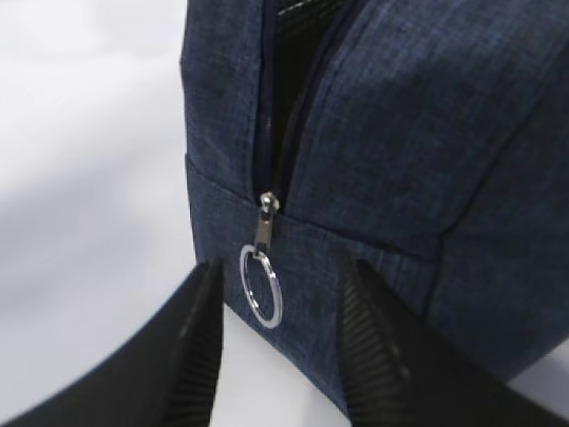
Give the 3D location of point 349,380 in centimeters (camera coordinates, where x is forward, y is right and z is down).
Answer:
(11.1, 1.4, 3.5)

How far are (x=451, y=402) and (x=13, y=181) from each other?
33.4cm

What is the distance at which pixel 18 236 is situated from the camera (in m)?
0.300

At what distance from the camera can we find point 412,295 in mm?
167

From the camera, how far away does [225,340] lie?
0.826 feet

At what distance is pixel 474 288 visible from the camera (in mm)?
164

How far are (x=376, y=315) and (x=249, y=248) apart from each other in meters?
0.107

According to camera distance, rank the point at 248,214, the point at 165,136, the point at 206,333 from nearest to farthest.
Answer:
the point at 206,333 → the point at 248,214 → the point at 165,136

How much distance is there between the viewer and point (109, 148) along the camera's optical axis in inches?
14.30

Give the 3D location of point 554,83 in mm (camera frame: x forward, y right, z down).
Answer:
(113, 59, -28)

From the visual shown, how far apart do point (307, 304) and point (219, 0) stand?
11.1cm

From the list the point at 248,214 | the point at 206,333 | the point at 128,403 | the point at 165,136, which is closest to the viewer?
the point at 128,403

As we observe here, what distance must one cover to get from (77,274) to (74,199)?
6.4cm

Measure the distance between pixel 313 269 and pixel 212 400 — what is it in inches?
3.20

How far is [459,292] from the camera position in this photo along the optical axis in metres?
0.165

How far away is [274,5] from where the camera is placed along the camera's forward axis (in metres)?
0.139

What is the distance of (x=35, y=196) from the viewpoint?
325 millimetres

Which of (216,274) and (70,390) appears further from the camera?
(216,274)

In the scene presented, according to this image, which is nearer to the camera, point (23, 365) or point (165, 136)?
point (23, 365)

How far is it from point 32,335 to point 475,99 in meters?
0.228

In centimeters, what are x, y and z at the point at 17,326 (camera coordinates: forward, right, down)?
(25.5, -12.9, 5.4)

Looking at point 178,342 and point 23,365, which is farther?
point 23,365

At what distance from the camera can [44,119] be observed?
0.390m
